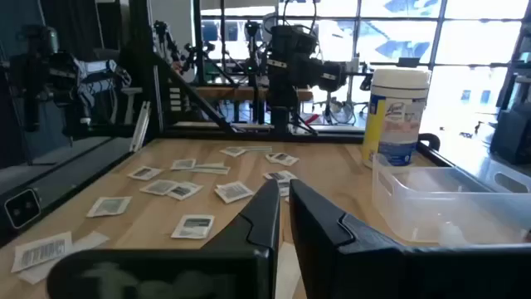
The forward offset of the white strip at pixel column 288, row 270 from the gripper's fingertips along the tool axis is 14.9 cm.
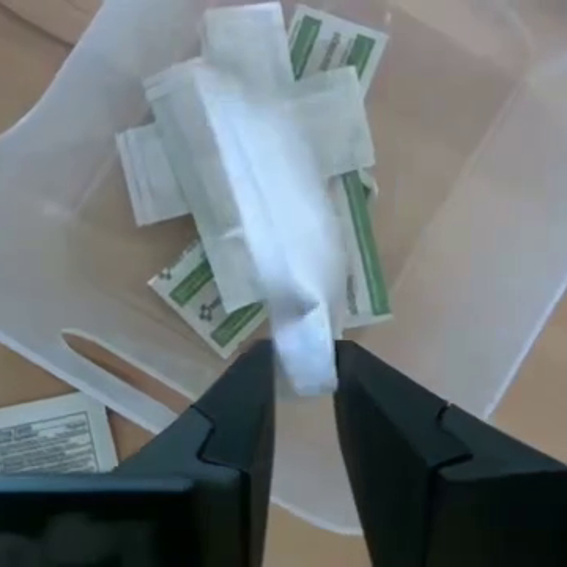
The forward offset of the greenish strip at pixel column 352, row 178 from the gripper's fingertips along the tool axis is 8.6 cm.
